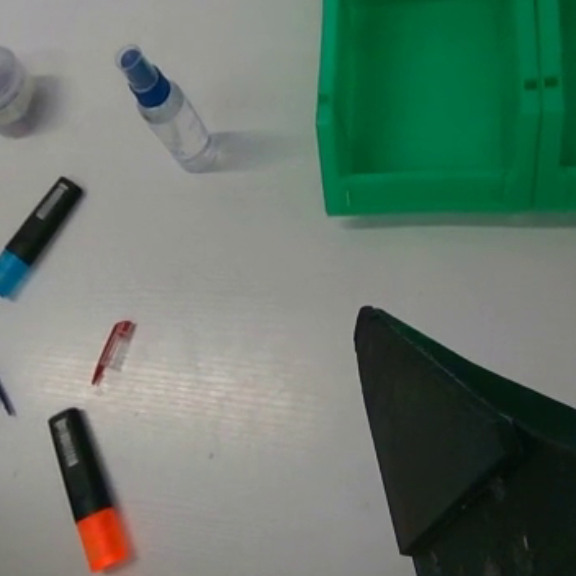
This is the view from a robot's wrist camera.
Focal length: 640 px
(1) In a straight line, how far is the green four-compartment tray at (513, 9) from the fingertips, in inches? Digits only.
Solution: 12.7
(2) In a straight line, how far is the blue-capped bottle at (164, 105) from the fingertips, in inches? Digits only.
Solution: 10.9
